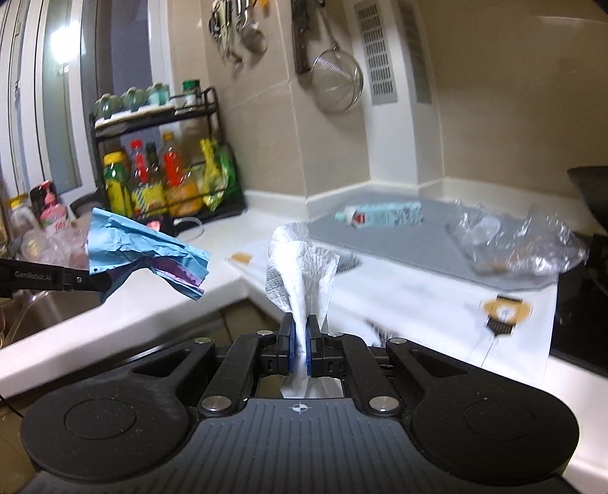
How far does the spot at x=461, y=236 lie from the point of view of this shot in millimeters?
About 402 millimetres from the camera.
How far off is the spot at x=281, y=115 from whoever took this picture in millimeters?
Looks like 586 millimetres.
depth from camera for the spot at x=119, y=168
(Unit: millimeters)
Estimated at 617 millimetres.
